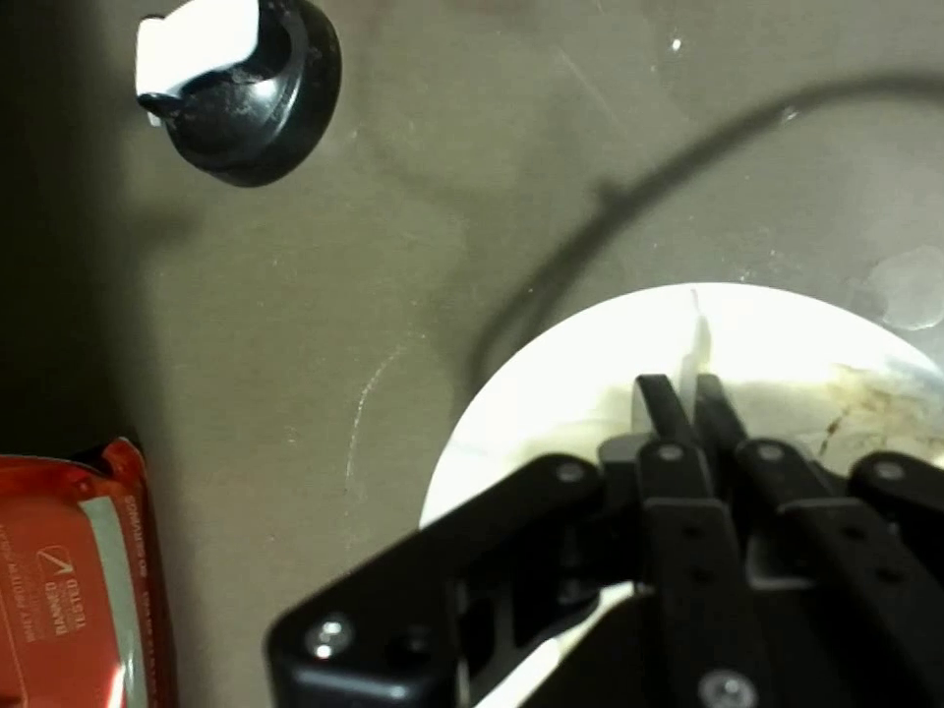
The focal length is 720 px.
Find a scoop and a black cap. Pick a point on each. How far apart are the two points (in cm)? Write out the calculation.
Scoop: at (690, 365), depth ≈ 17.6 cm
Black cap: at (287, 119), depth ≈ 31.9 cm
Offset across the image ≈ 18.5 cm
Depth offset = 31.9 - 17.6 = 14.3 cm
Total distance = √(offset across the image² + depth offset²) = √(18.5² + 14.3²) = 23.4 cm
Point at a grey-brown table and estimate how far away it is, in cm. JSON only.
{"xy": [283, 339], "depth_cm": 33.1}
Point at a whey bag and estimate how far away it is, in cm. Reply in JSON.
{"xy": [27, 590], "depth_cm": 27.9}
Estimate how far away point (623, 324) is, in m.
0.181
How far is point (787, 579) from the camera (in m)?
0.104
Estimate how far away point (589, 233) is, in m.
0.274
